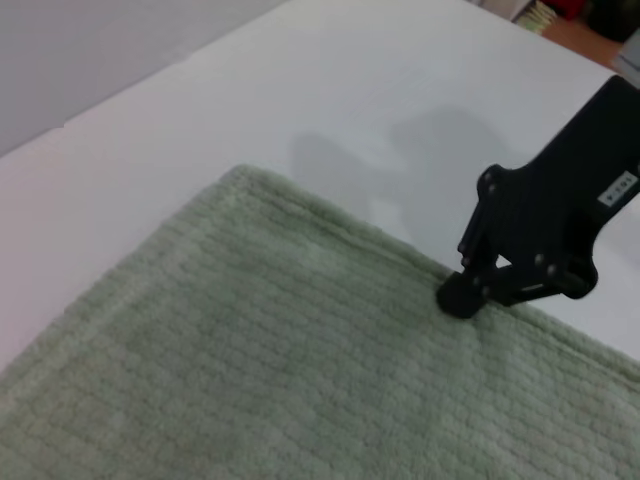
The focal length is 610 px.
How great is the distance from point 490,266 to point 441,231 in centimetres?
8.9

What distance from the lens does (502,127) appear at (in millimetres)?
492

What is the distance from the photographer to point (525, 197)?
0.952 feet

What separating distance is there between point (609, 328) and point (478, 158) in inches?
6.07

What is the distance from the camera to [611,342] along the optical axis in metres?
0.360

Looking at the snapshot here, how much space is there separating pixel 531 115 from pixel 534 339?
24.2 cm

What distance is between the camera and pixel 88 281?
1.013 ft

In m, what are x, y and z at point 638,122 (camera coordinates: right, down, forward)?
(0.134, -0.050, 0.253)

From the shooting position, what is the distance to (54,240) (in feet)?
1.052

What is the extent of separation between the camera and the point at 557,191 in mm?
278

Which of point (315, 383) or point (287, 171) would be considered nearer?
point (315, 383)

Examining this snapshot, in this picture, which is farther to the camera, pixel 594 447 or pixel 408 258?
pixel 408 258

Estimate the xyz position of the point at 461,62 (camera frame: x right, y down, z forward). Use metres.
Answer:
(0.133, -0.162, 0.550)

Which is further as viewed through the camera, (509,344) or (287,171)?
(287,171)

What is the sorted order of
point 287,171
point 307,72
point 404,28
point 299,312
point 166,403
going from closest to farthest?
point 166,403, point 299,312, point 287,171, point 307,72, point 404,28

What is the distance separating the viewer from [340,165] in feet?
1.362

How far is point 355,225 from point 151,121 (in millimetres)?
152

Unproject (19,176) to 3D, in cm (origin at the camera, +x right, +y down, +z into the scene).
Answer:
(-16.4, -3.7, 34.5)

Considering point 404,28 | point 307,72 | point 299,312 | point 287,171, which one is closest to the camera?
point 299,312

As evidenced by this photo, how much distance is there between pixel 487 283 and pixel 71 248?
214 mm

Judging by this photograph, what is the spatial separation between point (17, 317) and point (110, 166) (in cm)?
11.4

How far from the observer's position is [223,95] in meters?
0.438

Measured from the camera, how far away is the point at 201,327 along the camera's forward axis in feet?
0.991
